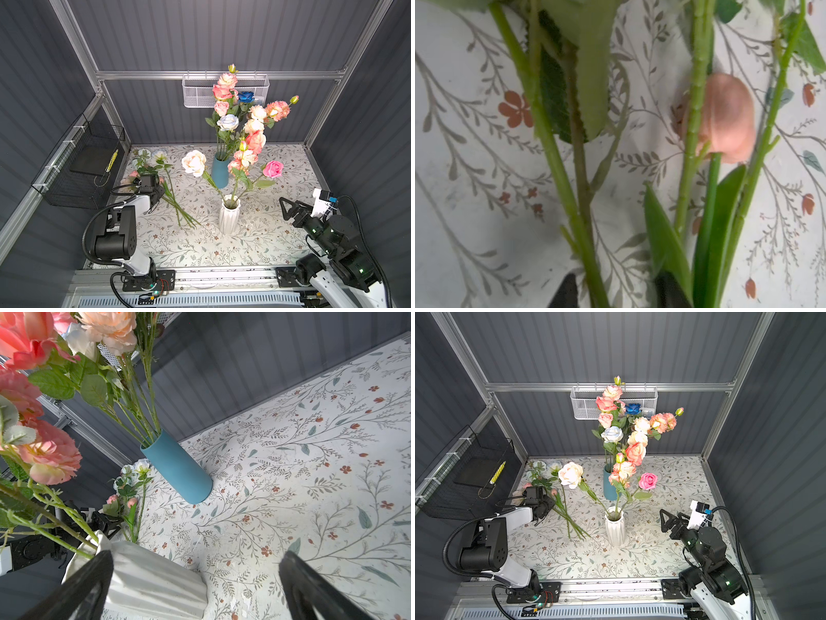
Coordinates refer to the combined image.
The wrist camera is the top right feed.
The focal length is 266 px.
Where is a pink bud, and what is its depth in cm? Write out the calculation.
Location: (725, 116)
Edges: (702, 115), (753, 122)
Size in pixels = √((753 - 702)² + (122 - 115)²) = 51 px
Physical size ≈ 2.4 cm
Depth = focal length · physical size / size in pixels = 266 · 2.4 / 51 = 12.5 cm
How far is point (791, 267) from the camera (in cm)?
17.9
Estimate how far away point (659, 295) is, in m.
0.087
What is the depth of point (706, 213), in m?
0.127
